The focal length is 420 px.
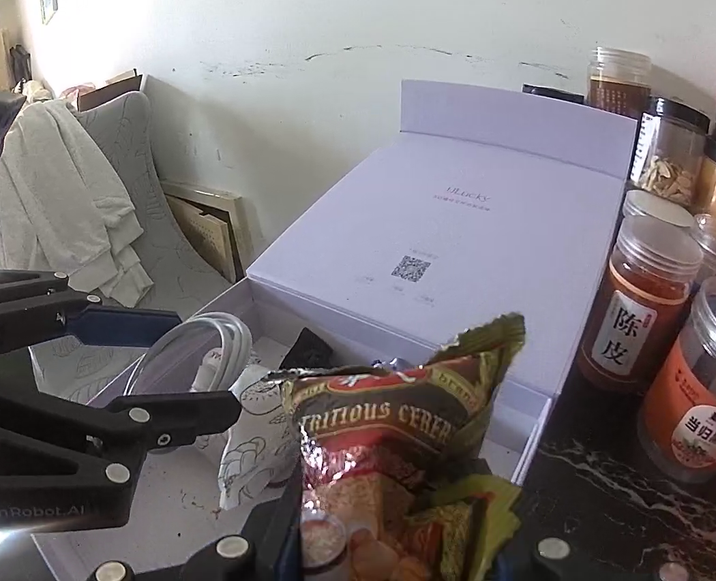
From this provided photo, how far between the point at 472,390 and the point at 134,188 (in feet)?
2.897

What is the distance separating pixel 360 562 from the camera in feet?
0.227

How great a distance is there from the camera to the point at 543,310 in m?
0.225

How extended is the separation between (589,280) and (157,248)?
2.695 feet

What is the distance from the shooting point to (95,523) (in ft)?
0.282

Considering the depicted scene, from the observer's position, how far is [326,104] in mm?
572

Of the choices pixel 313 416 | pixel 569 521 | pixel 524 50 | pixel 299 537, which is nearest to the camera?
pixel 299 537

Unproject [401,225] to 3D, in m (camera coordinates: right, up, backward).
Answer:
(0.031, 0.047, -0.299)

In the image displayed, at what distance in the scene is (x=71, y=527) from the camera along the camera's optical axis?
81mm

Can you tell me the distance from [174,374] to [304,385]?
11.0 cm

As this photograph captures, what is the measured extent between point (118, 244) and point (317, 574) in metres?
0.847

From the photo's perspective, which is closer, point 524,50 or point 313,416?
point 313,416

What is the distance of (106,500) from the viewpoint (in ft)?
0.285

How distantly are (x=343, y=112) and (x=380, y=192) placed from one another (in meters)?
0.286

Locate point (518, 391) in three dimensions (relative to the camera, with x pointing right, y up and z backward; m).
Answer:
(0.084, -0.052, -0.203)

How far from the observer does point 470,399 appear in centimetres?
10.1

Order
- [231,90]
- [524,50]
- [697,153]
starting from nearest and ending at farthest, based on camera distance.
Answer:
[697,153], [524,50], [231,90]

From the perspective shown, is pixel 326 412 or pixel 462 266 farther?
pixel 462 266

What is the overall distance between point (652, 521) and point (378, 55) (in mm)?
553

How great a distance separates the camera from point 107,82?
1.026 metres

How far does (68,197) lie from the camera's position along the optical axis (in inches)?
26.41

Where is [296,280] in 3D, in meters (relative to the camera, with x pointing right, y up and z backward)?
(-0.042, 0.007, -0.283)

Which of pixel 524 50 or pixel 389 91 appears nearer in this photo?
pixel 524 50
